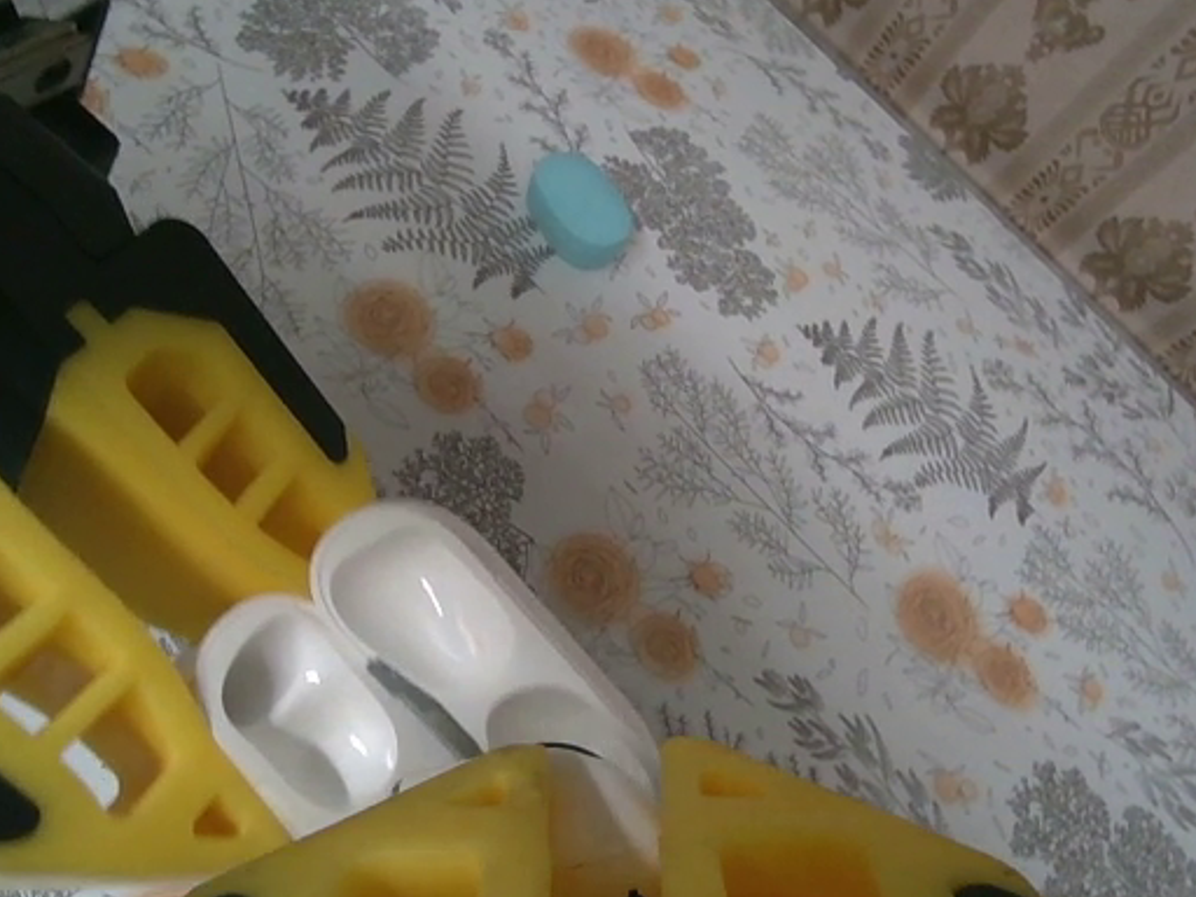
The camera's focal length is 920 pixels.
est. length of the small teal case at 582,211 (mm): 62
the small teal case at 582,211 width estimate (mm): 44
